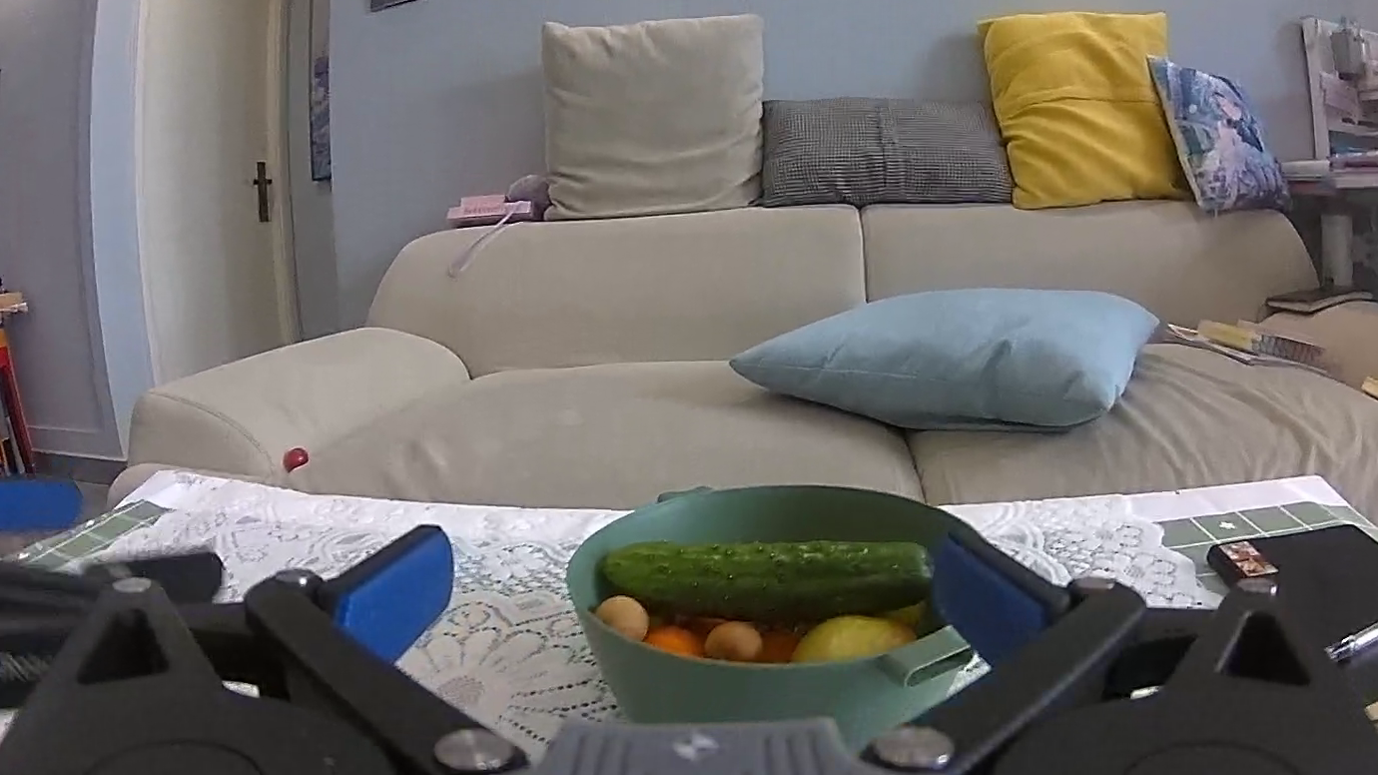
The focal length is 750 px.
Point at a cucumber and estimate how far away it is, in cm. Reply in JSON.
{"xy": [768, 575], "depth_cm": 33.2}
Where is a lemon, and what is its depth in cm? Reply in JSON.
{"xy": [848, 638], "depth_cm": 29.5}
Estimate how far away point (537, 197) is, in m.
1.525
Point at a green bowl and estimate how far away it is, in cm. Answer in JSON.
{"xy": [708, 673], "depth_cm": 25.0}
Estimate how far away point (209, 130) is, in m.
2.357
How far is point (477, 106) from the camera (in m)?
1.592
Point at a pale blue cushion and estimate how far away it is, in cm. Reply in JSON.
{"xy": [948, 359], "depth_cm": 76.0}
